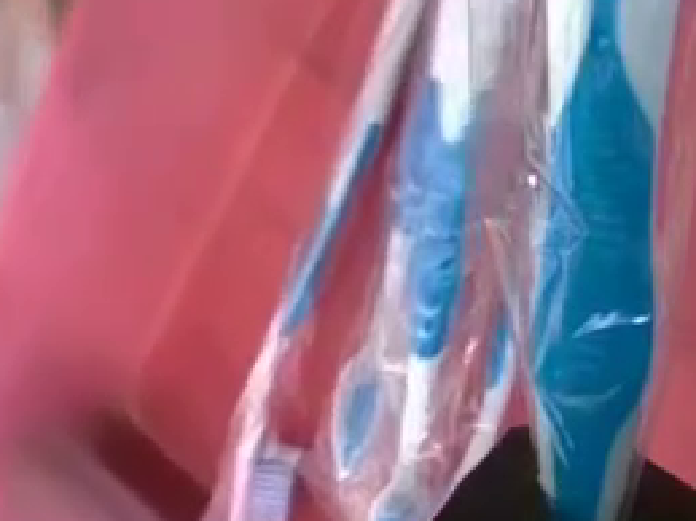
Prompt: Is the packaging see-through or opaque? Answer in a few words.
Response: It's see-through.

Prompt: What's the distance to the spot at x=428, y=261 from the camera position? Measure in cm.
Response: 18.4 cm

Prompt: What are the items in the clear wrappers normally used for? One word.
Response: Brushing

Prompt: Does the spot at x=321, y=476 fall at a range of less than 10 cm from the camera? Write 1 for yes and 0 for no.
Response: 0

Prompt: The spot at x=111, y=213 is how far from the camera? Measure in cm.
Response: 20.9 cm

Prompt: Compute the depth of the wrapped blue toothbrush at x=600, y=229 in camera coordinates. Measure in cm.
Response: 8.2 cm

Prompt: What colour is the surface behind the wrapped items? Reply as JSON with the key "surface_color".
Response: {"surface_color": "red"}

